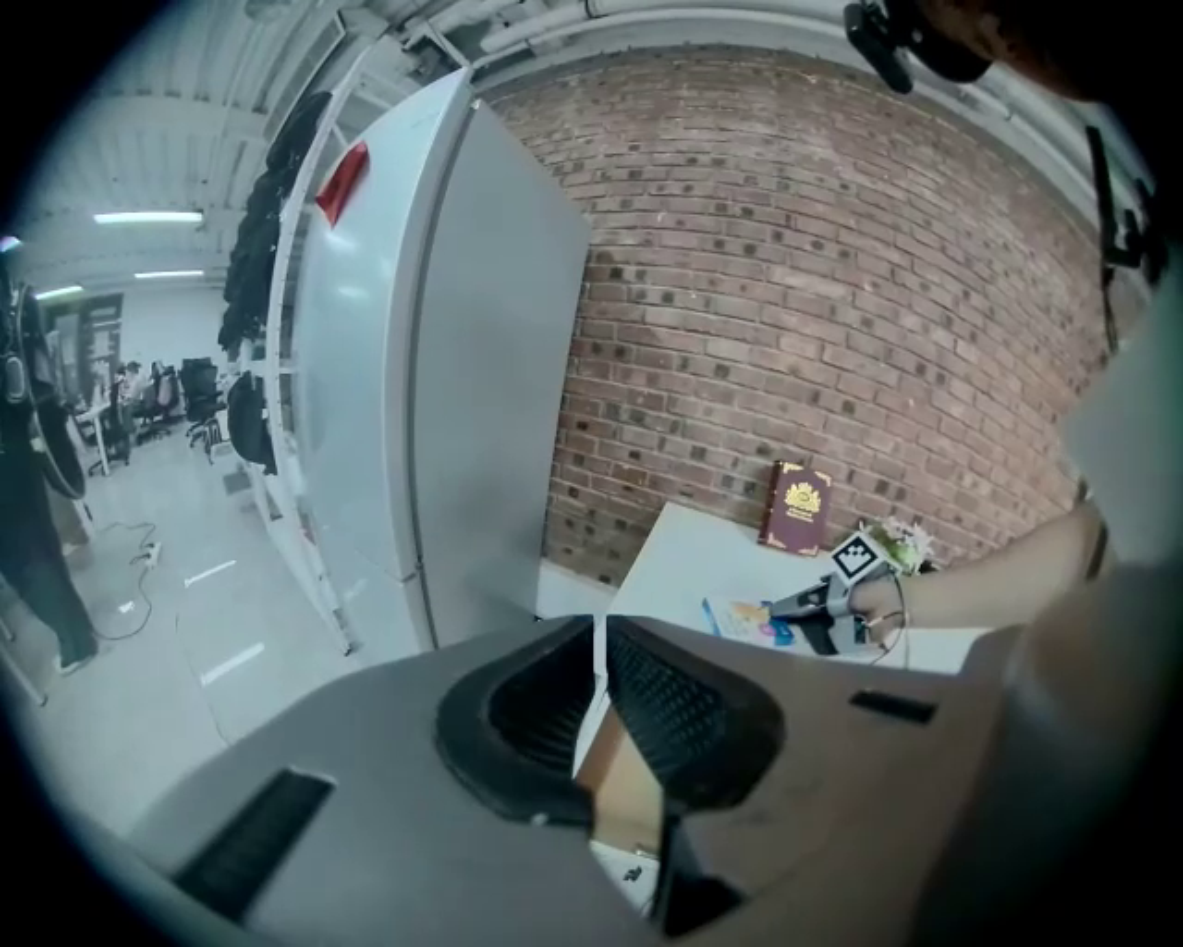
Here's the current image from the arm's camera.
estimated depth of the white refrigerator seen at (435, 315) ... 35.3 cm.
